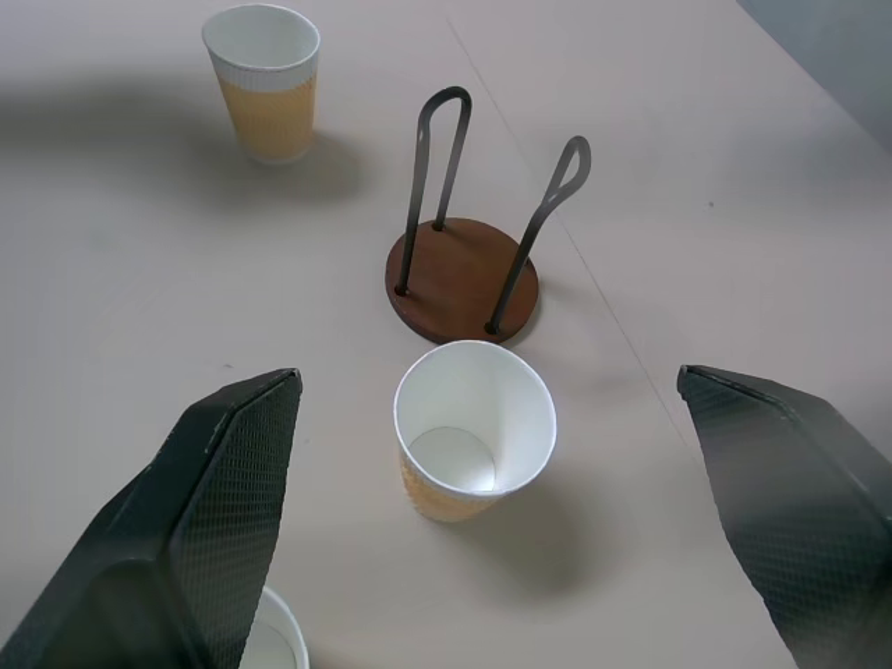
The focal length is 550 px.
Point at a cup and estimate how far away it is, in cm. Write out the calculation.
Position in the image: (261, 45)
Edges: (225, 97), (317, 65)
Span in the image = sqrt((317 - 225)^2 + (97 - 65)^2) = 97 px
True span ≈ 6.6 cm
Distance = focal length * true span / span in the image = 550 * 6.6 / 97 = 37.4 cm
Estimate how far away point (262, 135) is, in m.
0.39
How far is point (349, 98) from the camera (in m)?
0.46
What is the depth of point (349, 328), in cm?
35.2
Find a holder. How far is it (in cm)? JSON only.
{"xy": [460, 298], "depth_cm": 36.5}
